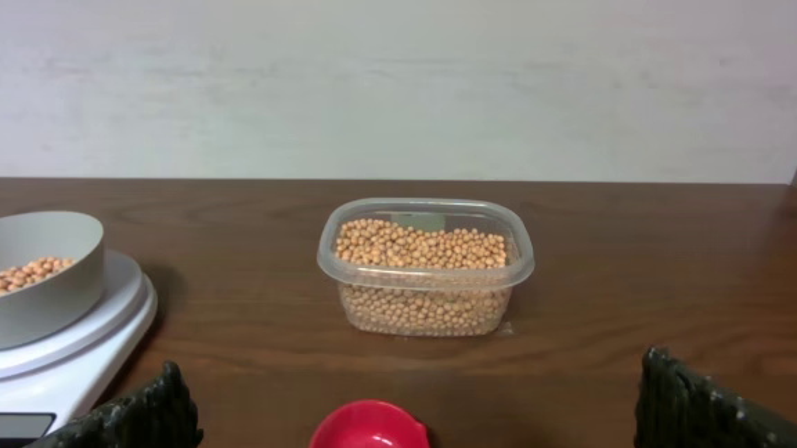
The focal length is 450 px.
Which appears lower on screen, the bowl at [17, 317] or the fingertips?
the fingertips
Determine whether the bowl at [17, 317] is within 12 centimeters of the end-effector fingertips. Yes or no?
no
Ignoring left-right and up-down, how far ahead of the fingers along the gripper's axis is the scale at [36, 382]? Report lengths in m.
0.147 meters
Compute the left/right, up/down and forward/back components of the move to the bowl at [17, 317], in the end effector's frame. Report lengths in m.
left 0.236 meters / down 0.080 meters / forward 0.153 meters
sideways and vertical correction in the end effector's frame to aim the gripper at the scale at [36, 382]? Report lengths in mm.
left 235 millimeters / down 125 millimeters
